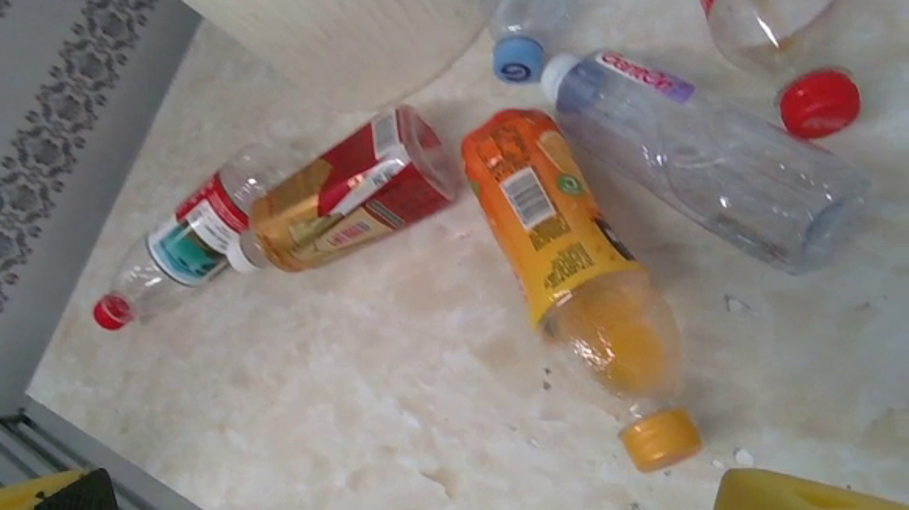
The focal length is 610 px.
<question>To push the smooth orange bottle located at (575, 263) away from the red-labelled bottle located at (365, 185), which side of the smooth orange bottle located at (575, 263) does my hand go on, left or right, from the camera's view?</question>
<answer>Left</answer>
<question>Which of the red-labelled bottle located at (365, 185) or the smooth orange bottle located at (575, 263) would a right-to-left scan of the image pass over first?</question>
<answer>The smooth orange bottle</answer>
